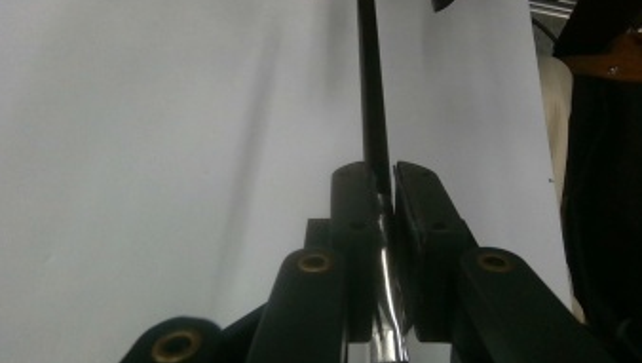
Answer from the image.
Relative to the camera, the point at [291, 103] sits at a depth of 208 mm.
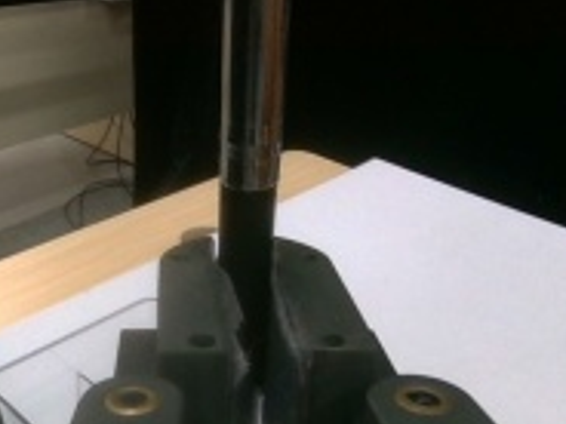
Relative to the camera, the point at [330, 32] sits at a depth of 1360 mm.
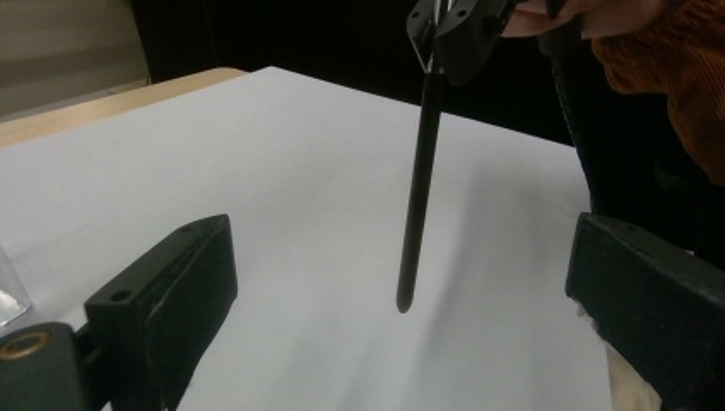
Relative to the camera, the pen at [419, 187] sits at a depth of 148 mm.
